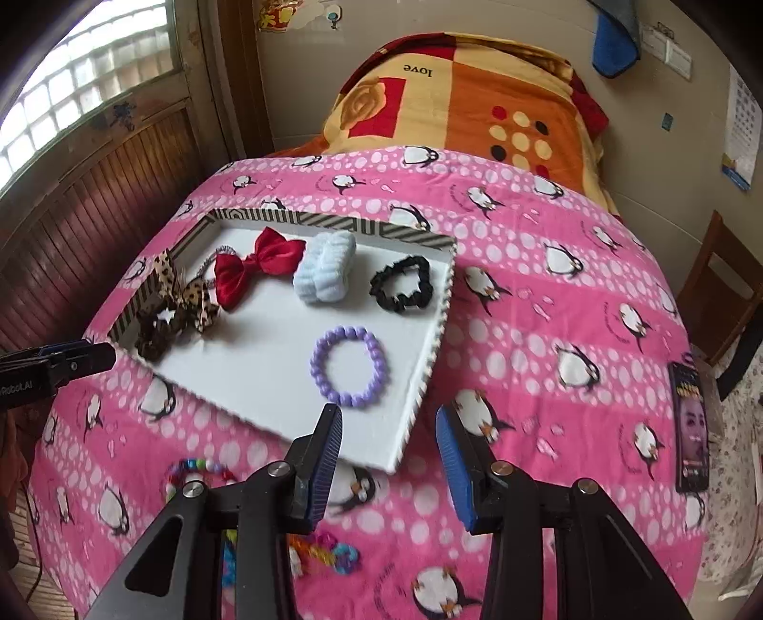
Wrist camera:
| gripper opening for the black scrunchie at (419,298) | 6.0 centimetres |
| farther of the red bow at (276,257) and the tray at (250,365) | The red bow |
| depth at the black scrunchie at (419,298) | 26.0 centimetres |
